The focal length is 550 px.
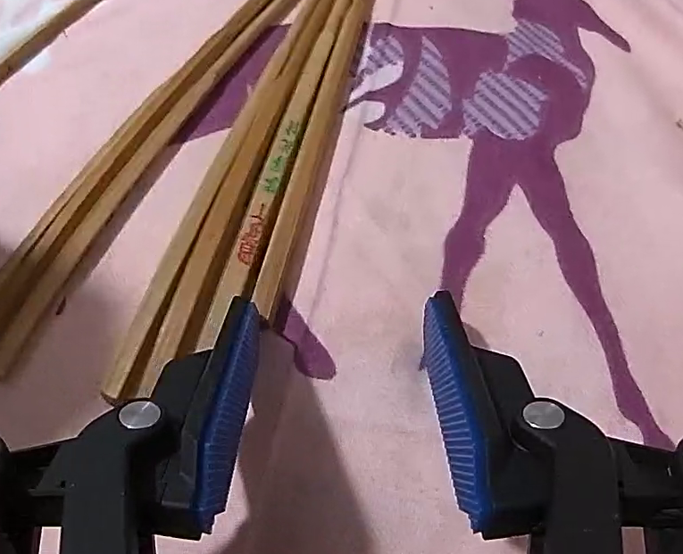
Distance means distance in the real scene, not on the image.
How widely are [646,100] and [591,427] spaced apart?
132 mm

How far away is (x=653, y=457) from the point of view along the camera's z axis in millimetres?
76

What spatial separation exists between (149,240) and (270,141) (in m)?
0.047

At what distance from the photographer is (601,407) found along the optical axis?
11.6cm

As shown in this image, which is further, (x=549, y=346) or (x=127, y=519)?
(x=549, y=346)

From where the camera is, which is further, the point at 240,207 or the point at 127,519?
the point at 240,207

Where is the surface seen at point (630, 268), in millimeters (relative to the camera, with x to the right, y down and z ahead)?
(76, 1, 131)

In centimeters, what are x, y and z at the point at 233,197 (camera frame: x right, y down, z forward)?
(-3.0, -2.1, 14.8)

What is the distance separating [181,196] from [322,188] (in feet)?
0.135

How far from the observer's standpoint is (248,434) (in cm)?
12.0

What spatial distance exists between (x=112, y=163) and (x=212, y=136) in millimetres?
33

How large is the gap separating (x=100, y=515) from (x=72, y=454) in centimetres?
1.4

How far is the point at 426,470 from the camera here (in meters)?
0.114

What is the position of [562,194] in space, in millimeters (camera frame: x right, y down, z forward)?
(62, -21, 144)

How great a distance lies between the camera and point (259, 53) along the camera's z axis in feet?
0.604

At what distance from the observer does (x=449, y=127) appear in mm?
160

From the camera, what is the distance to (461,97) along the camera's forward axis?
0.166m

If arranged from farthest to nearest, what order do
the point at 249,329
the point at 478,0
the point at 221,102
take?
the point at 478,0, the point at 221,102, the point at 249,329

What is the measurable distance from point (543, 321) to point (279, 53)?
0.408 feet

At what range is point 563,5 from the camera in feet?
0.617

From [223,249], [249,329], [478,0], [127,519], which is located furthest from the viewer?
[478,0]

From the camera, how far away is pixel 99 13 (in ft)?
0.676
